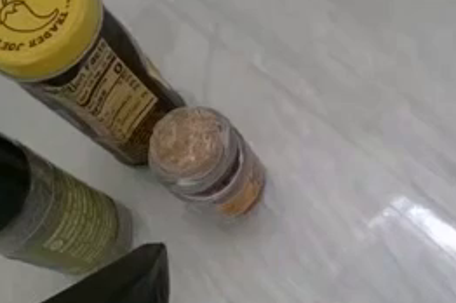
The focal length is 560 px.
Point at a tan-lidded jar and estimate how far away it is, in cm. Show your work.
Pixel: (204, 161)
Endpoints: (177, 194), (238, 132)
Size in the image = √((238 - 177)² + (194 - 132)²) = 87 px
True size ≈ 3.7 cm
Depth = focal length · true size / size in the image = 560 · 3.7 / 87 = 23.8 cm
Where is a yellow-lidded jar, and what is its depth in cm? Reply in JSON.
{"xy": [53, 39], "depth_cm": 21.2}
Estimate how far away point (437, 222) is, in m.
0.26
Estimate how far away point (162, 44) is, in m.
0.33
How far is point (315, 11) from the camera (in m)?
0.31
